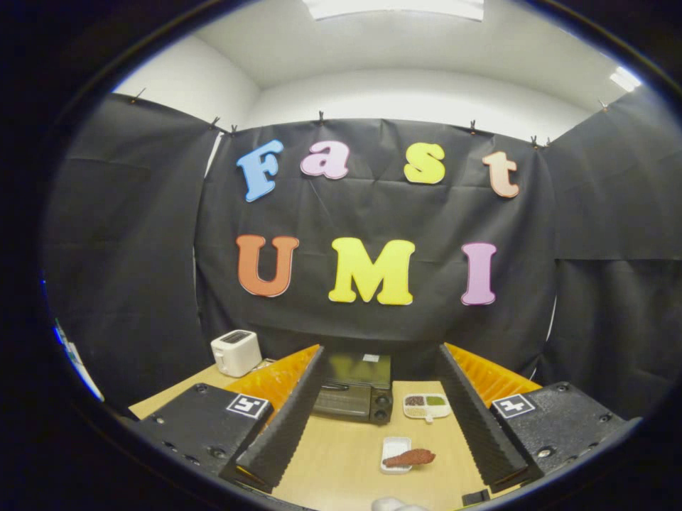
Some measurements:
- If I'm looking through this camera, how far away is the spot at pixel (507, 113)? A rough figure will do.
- 33 in
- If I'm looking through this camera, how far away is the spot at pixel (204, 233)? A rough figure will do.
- 41 in
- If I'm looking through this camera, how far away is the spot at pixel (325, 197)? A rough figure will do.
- 39 in
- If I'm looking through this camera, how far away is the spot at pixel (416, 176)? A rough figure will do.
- 36 in
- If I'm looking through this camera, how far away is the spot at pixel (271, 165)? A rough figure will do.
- 42 in
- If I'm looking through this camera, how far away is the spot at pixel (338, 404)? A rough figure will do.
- 20 in
